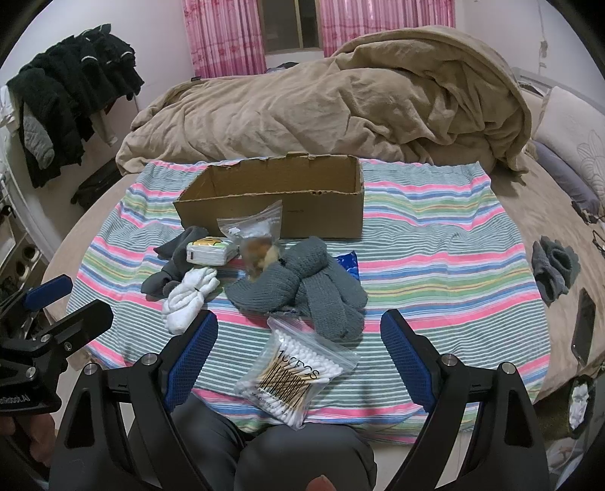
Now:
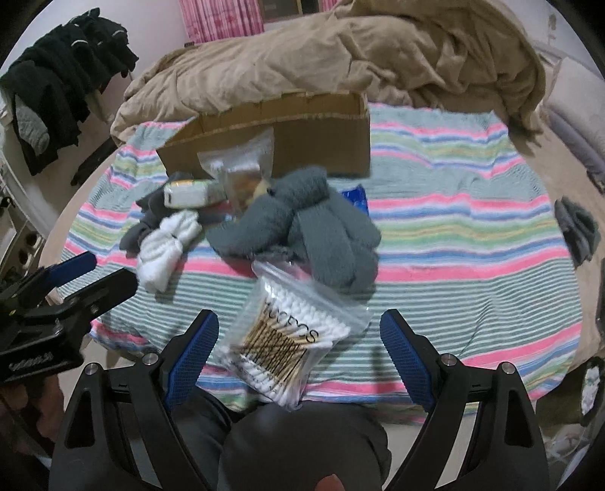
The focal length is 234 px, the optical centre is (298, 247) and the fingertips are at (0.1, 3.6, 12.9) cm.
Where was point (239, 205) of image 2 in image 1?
[252, 266]
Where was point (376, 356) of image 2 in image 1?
[363, 388]
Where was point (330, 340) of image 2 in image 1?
[327, 377]
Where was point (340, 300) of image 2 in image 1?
[335, 347]
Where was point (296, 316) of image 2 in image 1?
[303, 360]
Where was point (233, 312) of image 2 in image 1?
[252, 354]
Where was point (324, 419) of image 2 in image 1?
[321, 434]
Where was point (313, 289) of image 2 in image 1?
[314, 338]
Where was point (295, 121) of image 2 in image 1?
[301, 194]
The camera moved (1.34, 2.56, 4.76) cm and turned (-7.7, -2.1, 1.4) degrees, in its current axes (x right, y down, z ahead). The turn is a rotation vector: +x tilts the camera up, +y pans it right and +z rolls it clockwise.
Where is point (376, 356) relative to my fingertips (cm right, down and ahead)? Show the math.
Match in image 1: (363, 388)
Lens distortion: too large to triangulate
Estimated depth ≈ 14.8 cm
Right of the camera ≈ 5.6 cm
Down from the camera ≈ 7.8 cm
Offset = (right, down, depth) − fingertips = (5.6, 7.8, 14.8) − (0.1, 3.6, 12.9) = (5.5, 4.2, 1.9) cm
Between the fingers? no
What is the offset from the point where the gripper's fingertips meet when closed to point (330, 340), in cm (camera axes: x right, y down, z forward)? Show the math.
Match in image 1: (327, 377)
Lens distortion: too large to triangulate
Estimated depth ≈ 14.0 cm
Right of the camera ≈ 2.0 cm
Down from the camera ≈ 5.9 cm
Offset = (right, down, depth) − fingertips = (2.0, 5.9, 14.0) − (0.1, 3.6, 12.9) = (1.9, 2.3, 1.1) cm
Between the fingers? no
